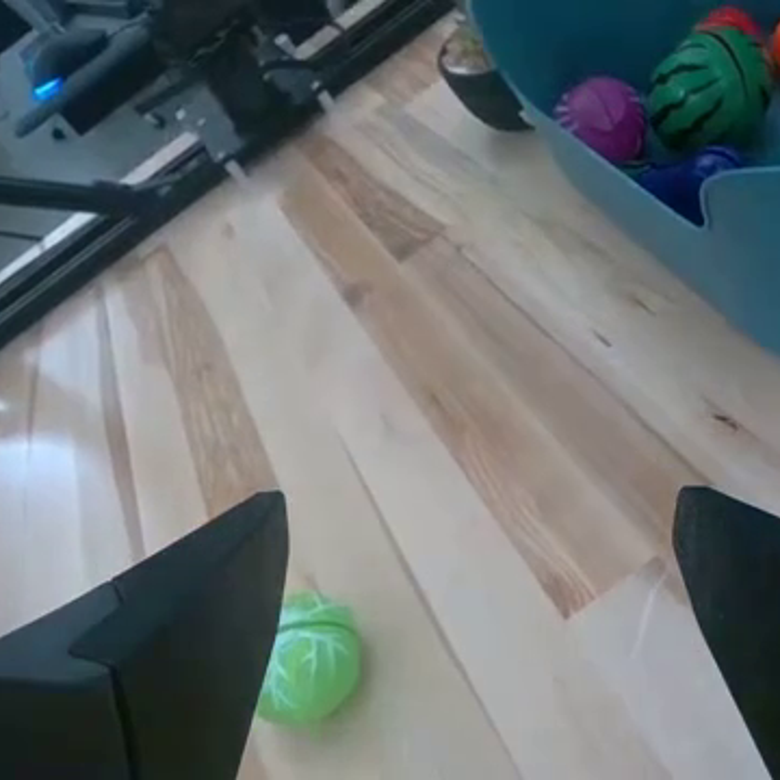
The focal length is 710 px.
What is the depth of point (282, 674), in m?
0.266
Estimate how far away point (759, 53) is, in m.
0.343
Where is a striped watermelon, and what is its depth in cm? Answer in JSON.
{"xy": [709, 85], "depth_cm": 34.1}
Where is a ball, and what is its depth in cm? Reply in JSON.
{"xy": [315, 659], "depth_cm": 26.8}
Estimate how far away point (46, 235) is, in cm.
75.9
